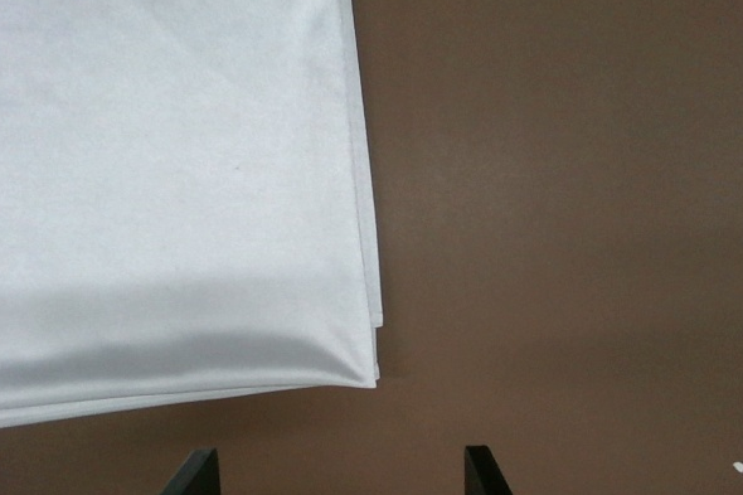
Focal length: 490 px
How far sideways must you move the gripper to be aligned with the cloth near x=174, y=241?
12.2 centimetres to the left
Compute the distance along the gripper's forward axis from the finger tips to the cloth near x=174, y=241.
17.3 centimetres
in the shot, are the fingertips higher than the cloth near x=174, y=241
no
